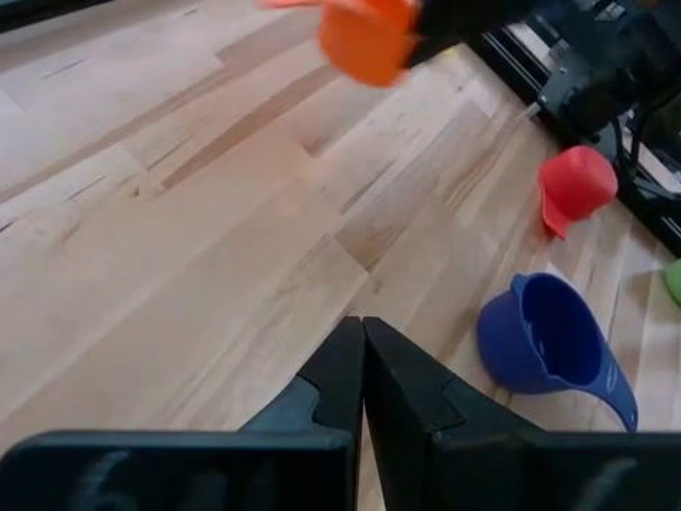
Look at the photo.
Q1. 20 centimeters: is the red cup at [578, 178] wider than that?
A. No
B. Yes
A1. A. No

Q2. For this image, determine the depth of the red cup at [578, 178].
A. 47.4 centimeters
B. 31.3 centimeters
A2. A. 47.4 centimeters

